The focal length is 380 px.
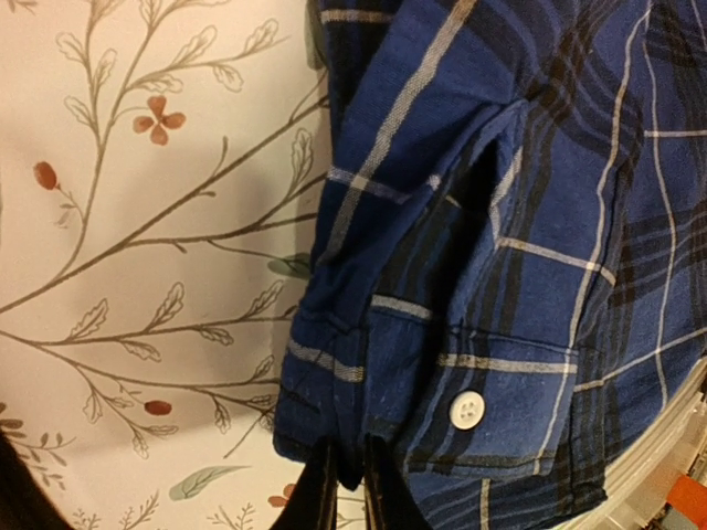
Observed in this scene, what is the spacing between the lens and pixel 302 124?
92 mm

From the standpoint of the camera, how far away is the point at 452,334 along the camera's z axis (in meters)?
0.11

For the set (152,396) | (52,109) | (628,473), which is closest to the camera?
(52,109)

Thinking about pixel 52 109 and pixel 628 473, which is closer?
pixel 52 109

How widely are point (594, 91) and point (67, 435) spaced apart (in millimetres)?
217

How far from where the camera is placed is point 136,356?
0.09 metres

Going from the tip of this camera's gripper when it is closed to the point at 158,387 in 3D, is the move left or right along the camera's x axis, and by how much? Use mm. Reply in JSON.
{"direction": "left", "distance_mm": 55}

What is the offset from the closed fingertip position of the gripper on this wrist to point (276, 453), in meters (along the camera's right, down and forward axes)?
(-0.025, 0.013, 0.020)

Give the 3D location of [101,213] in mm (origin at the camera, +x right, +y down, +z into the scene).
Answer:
(-62, -12, 79)

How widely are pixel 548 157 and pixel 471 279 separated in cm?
5.1

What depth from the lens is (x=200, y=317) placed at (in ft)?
0.31

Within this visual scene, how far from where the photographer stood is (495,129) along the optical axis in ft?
0.30

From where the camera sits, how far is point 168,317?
9.2cm

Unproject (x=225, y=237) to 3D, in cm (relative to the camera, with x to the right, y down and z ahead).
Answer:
(-3.2, -0.6, 9.3)

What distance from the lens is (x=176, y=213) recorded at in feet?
0.28

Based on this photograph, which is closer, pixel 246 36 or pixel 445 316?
pixel 246 36

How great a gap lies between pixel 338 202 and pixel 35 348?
0.310 feet

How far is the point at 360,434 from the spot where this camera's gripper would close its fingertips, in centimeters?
0.9

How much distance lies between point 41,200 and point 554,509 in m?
0.23

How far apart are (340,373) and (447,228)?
1.92 inches

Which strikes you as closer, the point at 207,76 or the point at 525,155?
the point at 207,76

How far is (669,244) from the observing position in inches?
5.94

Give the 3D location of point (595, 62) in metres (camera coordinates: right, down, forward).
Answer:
(0.092, -0.074, 0.107)

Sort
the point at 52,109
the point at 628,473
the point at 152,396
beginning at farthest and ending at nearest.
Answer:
the point at 628,473
the point at 152,396
the point at 52,109

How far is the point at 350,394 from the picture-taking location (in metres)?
0.09

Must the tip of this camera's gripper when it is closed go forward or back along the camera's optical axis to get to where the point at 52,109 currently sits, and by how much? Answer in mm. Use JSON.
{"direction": "back", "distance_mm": 25}

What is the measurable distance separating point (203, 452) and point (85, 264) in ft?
0.22
